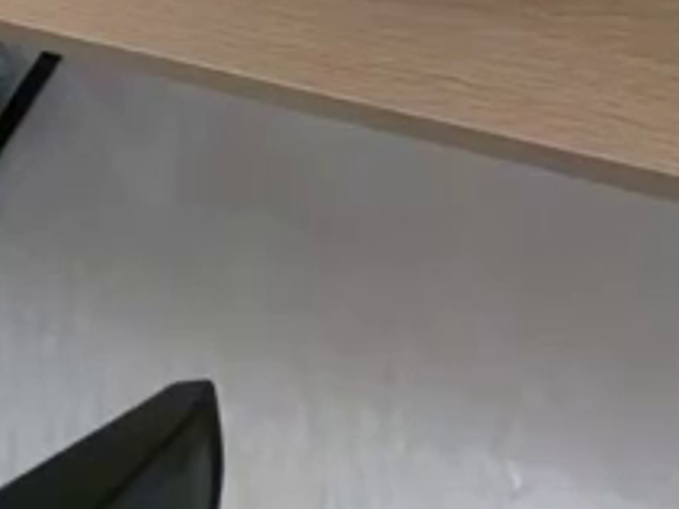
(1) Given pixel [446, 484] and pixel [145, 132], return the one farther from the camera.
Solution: pixel [145, 132]
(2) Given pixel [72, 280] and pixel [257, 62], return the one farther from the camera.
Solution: pixel [72, 280]
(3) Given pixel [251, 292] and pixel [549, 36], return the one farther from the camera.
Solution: pixel [251, 292]
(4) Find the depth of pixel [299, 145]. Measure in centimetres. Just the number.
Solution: 44.6
